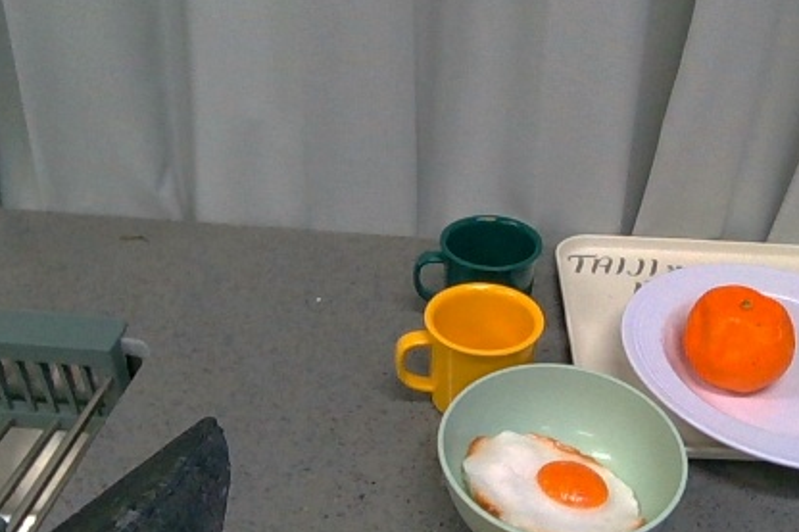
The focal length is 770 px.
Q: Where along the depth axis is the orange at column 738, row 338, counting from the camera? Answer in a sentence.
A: The depth of the orange at column 738, row 338 is 51.2 centimeters.
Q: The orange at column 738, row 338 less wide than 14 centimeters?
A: Yes.
